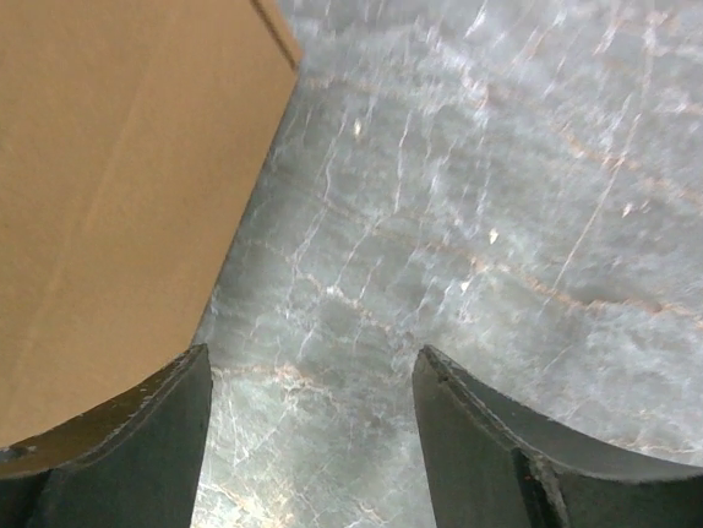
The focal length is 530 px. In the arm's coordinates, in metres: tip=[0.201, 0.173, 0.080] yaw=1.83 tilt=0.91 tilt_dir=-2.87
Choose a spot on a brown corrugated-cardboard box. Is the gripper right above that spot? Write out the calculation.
Brown corrugated-cardboard box: at (36, 134)
Going straight down, the gripper lands at: (316, 339)
Gap right in the picture: about -0.060 m
Gap up in the picture: about 0.052 m
Picture right, in the arm's axes = (cos(yaw), sin(yaw)) = (cos(1.83), sin(1.83)) = (-0.256, 0.967)
Picture up, in the arm's axes = (-sin(yaw), cos(yaw)) = (-0.967, -0.256)
Move = gap right * picture right + gap up * picture up = -0.060 * (-0.256, 0.967) + 0.052 * (-0.967, -0.256) = (-0.035, -0.071) m
New position = tip + move = (0.201, 0.173) + (-0.035, -0.071) = (0.166, 0.102) m
Distance to move = sqrt((-0.035)^2 + (-0.071)^2) = 0.079 m
Lined up (within 0.02 m)? 0.079 >= 0.02, so no
